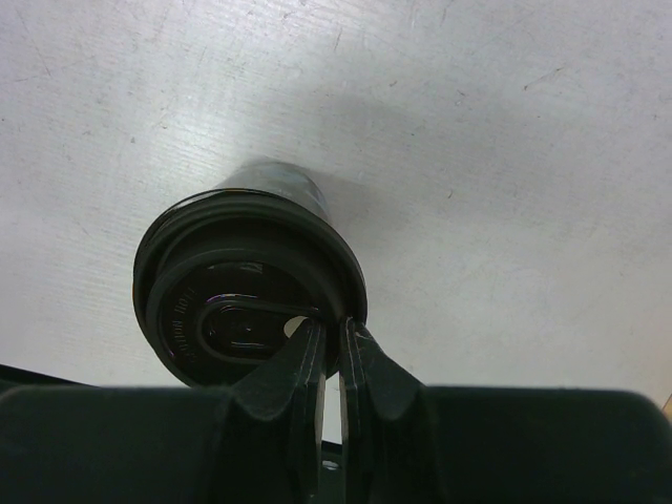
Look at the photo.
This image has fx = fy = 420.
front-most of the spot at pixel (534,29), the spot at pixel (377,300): spot at pixel (534,29)
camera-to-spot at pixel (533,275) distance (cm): 26.7
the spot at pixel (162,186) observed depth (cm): 24.0
